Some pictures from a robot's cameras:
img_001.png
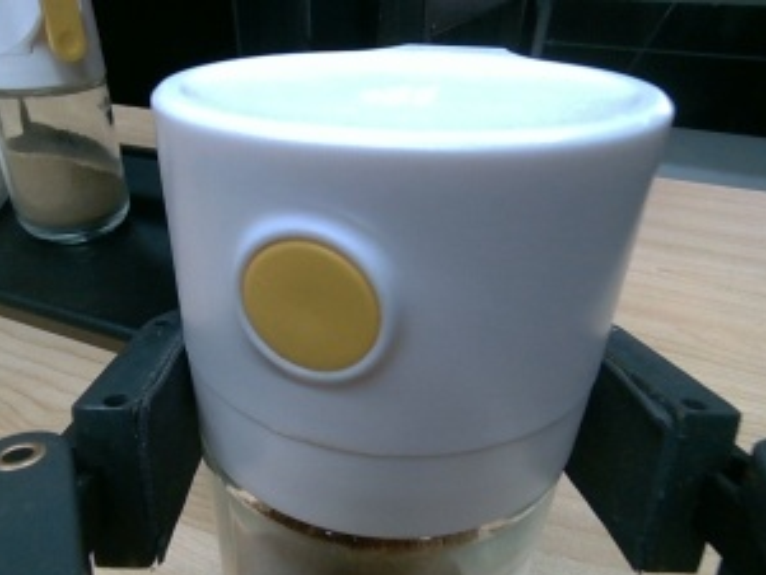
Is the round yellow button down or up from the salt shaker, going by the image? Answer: Down.
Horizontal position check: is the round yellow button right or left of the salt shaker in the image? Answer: Right.
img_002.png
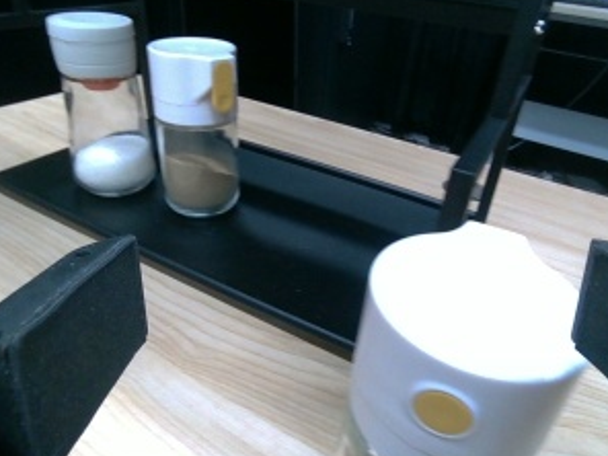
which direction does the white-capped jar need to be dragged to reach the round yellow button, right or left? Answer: Right.
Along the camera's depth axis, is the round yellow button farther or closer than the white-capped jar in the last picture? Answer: Closer.
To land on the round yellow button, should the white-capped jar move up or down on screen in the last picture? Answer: Down.
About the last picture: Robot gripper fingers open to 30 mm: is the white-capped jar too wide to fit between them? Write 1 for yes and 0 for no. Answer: 1
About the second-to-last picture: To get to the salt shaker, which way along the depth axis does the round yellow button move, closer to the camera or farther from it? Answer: Farther.
